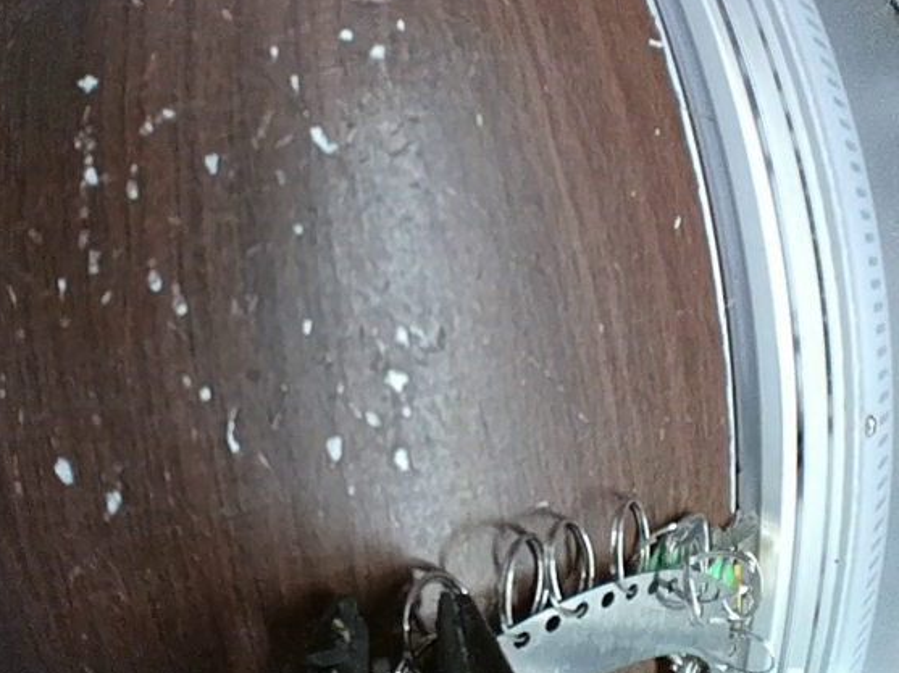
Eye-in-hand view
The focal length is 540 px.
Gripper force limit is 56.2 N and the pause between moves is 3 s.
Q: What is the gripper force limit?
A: 56.2 N
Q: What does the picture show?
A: A dark brown wood-grain surface with scattered white flecks, a pale rail along the right side, and a perforated metal piece with wire rings at the bottom.
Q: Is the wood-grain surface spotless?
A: No, it has white flecks.
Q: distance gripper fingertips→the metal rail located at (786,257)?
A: 172 mm
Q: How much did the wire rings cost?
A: Can't tell from the photo.
